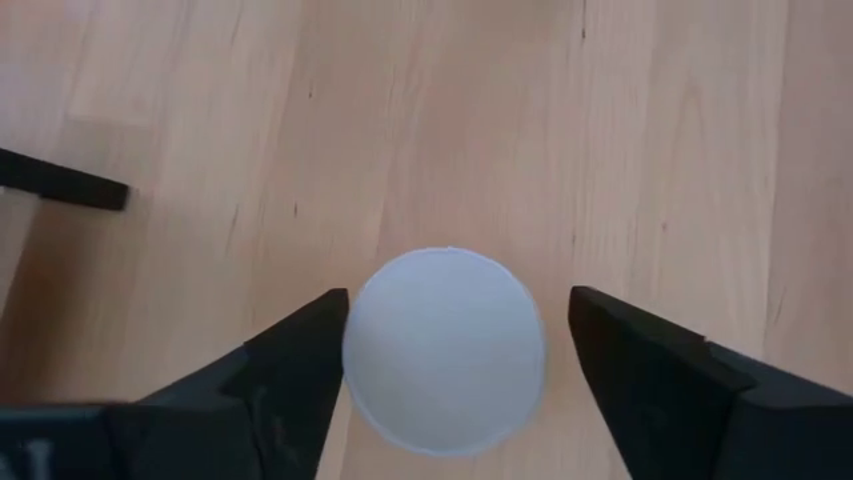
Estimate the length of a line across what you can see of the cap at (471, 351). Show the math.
Real size ≈ 4.3 cm
Opposite edges: (343, 351), (544, 351)
Size in pixels = 544 − 343 = 201 px
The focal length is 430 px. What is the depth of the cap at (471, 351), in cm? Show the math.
Depth = focal length × real size / size in pixels = 430 × 4.3 / 201 = 9.2 cm
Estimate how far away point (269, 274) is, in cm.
16.6
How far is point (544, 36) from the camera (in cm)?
16.8
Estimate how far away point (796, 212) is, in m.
0.15
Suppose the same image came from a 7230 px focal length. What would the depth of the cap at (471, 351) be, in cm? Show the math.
Depth = focal length × real size / size in pixels = 7230 × 4.3 / 201 = 154.7 cm
